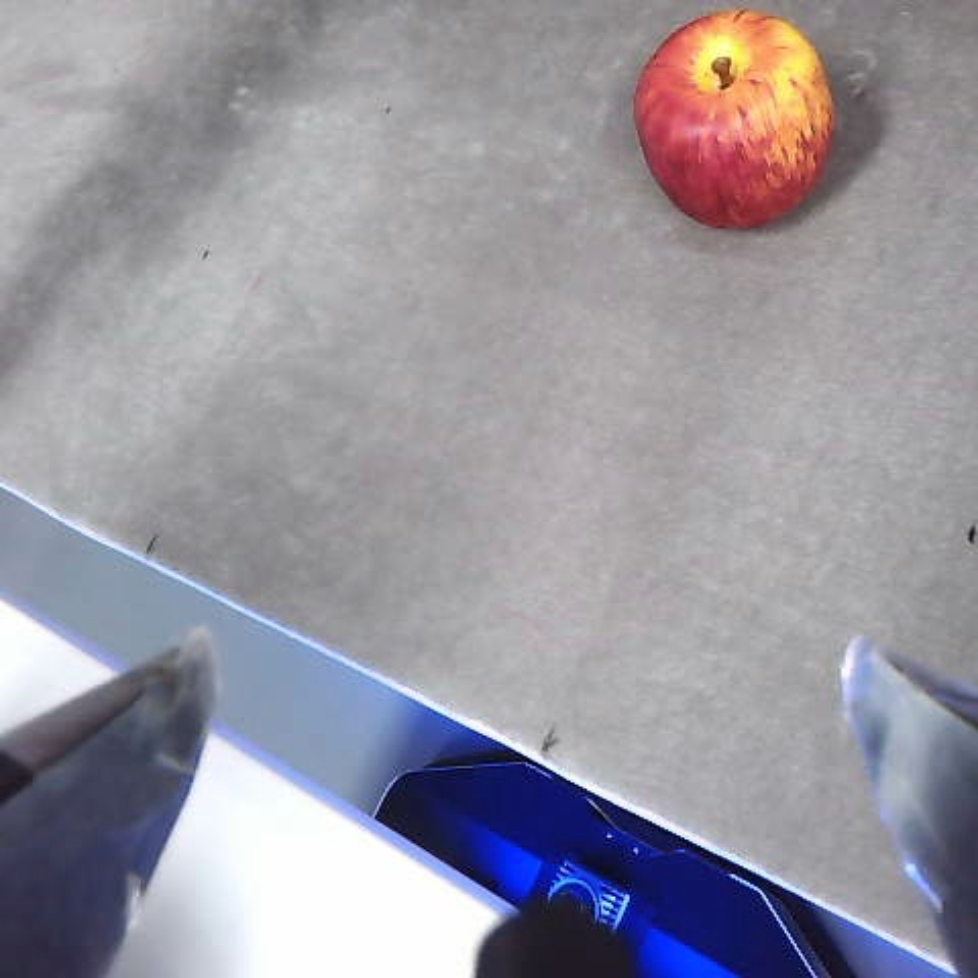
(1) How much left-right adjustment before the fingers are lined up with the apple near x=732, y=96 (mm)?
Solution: right: 69 millimeters
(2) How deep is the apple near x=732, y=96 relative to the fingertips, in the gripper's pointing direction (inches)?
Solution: 9.3 inches
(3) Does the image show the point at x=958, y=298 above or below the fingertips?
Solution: above
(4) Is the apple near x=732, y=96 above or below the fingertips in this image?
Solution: above
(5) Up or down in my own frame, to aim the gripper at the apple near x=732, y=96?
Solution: up
